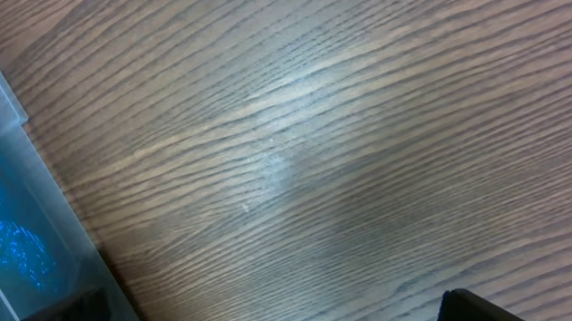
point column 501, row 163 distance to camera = 24 cm
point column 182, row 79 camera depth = 26 cm
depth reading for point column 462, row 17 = 24 cm
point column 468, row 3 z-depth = 24 cm
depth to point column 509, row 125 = 24 cm
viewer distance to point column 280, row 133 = 26 cm
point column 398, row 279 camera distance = 26 cm
